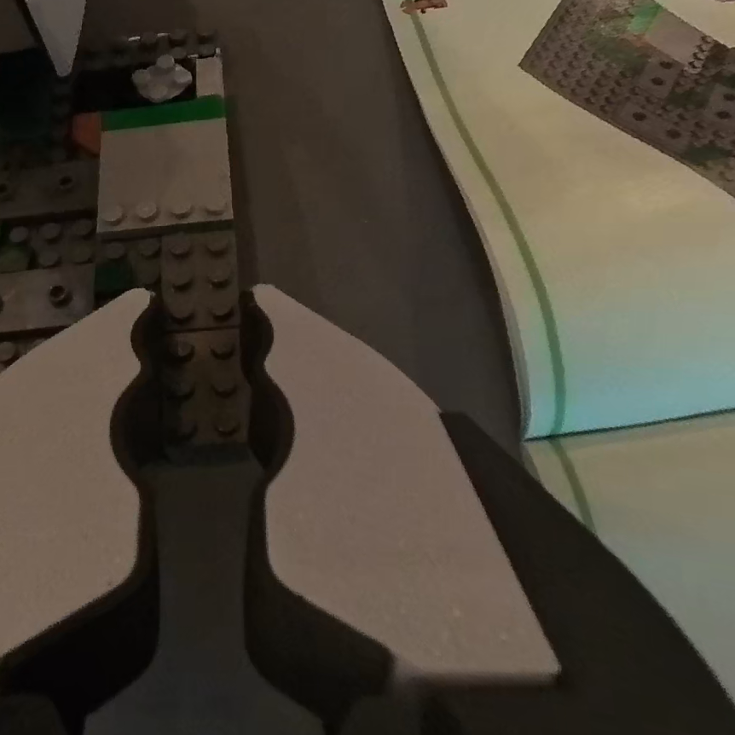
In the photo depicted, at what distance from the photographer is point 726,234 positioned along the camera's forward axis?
0.183 metres

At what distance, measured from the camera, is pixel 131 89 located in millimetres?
172

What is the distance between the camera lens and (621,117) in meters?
0.204

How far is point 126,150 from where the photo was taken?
0.160m

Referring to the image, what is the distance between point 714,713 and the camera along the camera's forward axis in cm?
7.1

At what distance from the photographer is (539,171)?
192mm

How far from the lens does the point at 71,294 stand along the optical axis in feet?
0.464
